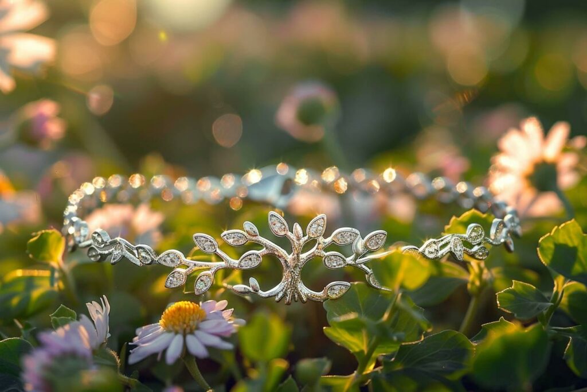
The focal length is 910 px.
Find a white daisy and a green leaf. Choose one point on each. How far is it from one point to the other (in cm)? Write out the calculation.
White daisy: at (186, 331), depth ≈ 12.2 cm
Green leaf: at (367, 320), depth ≈ 11.3 cm
Difference in the image plane ≈ 2.4 cm
Depth difference = 12.2 − 11.3 = 0.9 cm
Distance = √(difference in the image plane² + depth difference²) = √(2.4² + 0.9²) = 2.6 cm
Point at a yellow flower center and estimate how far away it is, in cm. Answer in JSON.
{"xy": [182, 317], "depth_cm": 12.3}
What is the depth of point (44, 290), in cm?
13.5
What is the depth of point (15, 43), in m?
0.174
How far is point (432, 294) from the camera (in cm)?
13.3
